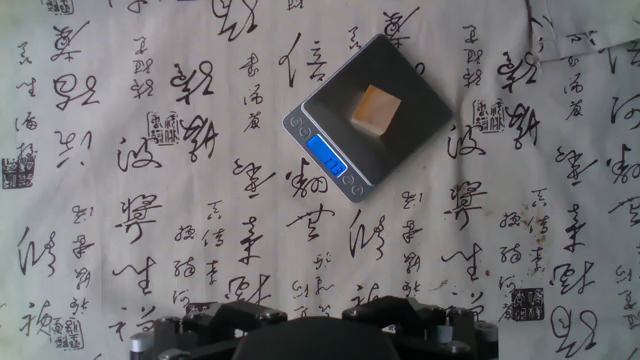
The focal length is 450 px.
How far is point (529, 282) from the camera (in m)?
0.426
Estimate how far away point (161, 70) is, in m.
0.419
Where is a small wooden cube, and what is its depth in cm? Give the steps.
Pixel: (378, 105)
Edges: (365, 130), (385, 92)
Apparent span = sqrt((385 - 365)^2 + (130 - 92)^2) = 43 px
Physical span: about 3.8 cm
Depth = focal length * physical span / apparent span = 450 * 3.8 / 43 = 39.8 cm
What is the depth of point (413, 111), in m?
0.413
